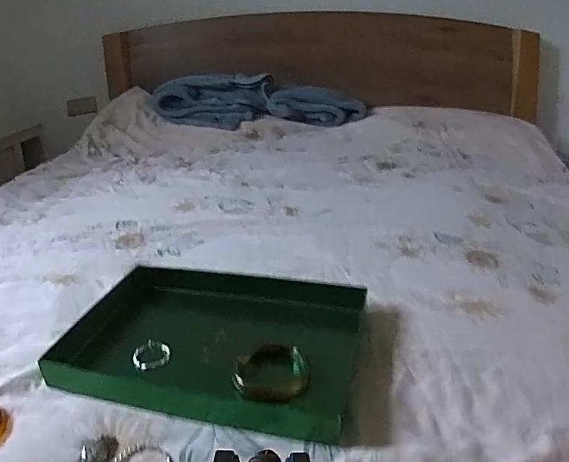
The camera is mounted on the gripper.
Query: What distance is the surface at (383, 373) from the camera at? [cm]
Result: 42.8 centimetres
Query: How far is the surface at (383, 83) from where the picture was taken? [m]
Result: 1.831 metres
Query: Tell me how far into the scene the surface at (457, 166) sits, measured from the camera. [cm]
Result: 123.9 centimetres
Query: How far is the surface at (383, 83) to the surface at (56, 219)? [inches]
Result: 54.8 inches
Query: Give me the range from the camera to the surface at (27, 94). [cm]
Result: 205.7 centimetres
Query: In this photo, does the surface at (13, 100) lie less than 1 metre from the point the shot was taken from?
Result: no
